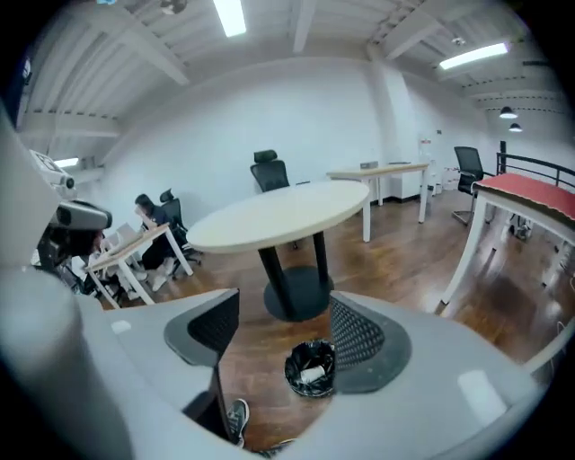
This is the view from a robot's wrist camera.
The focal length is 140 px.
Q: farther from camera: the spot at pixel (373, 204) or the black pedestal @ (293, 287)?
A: Looks like the spot at pixel (373, 204).
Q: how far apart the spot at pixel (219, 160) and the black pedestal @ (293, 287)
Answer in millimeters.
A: Looks like 1777mm.
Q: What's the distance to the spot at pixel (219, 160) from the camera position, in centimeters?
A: Roughly 161.5cm from the viewpoint.
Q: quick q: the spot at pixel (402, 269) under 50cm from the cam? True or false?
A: false
